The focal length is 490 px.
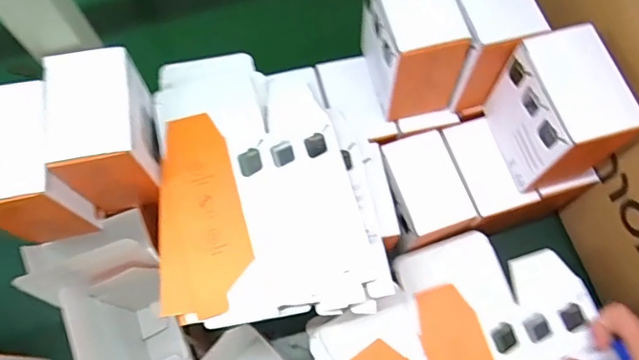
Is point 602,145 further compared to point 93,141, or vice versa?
point 602,145

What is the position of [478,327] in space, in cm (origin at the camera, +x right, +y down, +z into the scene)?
(14.9, 13.8, 46.2)

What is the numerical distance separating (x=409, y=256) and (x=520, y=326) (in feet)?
0.398

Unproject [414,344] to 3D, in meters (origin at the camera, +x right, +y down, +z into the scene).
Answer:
(0.092, 0.159, 0.479)

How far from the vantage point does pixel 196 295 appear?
412mm

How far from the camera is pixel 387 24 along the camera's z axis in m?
0.418

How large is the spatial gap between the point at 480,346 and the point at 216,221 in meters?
0.268

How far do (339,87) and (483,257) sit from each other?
22.4cm

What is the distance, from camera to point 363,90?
1.703ft

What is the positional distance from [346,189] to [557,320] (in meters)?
0.223

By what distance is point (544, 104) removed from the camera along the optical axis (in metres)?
0.394

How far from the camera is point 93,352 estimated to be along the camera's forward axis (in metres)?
0.379

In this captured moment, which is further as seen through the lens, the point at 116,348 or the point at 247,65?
the point at 247,65

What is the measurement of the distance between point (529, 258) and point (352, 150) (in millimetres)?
196

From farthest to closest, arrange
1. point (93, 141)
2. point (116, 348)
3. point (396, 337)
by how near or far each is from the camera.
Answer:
1. point (396, 337)
2. point (116, 348)
3. point (93, 141)

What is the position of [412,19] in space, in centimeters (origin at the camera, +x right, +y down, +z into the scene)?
(7.8, -13.4, 41.4)

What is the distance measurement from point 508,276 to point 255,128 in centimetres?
27.7

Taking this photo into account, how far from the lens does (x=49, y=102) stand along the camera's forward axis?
0.390 metres

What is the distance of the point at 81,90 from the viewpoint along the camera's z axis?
1.282ft

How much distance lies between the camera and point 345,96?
20.27 inches

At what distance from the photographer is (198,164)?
1.469ft

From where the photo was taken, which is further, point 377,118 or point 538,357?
point 377,118

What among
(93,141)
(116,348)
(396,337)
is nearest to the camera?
(93,141)
